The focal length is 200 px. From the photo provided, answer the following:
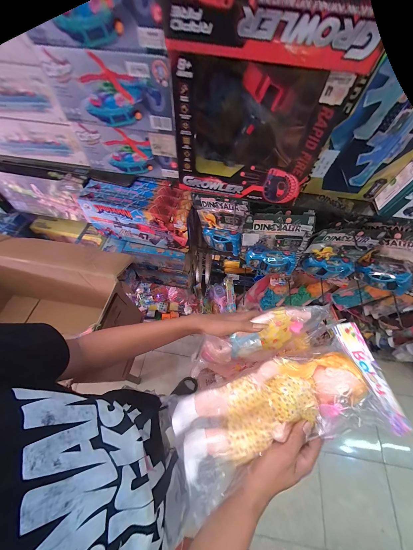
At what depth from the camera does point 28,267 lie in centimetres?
63.7

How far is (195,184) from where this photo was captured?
0.422 m

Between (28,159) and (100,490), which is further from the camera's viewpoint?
(28,159)

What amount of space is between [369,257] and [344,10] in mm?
655

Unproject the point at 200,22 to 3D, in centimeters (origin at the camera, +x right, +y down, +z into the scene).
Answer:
(-0.7, -28.3, 22.2)

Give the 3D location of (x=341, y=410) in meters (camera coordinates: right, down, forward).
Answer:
(0.217, 0.217, 0.317)

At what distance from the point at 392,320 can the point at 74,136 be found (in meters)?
1.747

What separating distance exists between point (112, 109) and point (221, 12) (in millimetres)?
220

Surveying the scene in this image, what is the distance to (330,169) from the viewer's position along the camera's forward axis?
16.00 inches

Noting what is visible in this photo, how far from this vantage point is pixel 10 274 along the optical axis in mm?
813

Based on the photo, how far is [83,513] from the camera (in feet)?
0.753

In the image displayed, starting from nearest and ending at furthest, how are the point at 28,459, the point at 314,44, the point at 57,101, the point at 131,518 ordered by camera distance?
the point at 28,459, the point at 314,44, the point at 131,518, the point at 57,101

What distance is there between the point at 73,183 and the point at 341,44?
833 mm

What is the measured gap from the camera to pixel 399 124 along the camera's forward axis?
1.052ft

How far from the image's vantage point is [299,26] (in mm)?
214

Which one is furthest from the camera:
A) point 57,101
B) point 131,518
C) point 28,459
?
point 57,101

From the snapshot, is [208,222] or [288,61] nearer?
[288,61]

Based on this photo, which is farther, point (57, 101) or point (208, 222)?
point (208, 222)

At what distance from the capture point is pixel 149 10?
253mm

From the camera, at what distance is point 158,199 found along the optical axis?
0.712 metres

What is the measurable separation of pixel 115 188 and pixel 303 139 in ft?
2.134

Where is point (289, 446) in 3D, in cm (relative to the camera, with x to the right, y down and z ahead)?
(12.6, 25.9, 29.8)

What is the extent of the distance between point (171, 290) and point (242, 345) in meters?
0.963
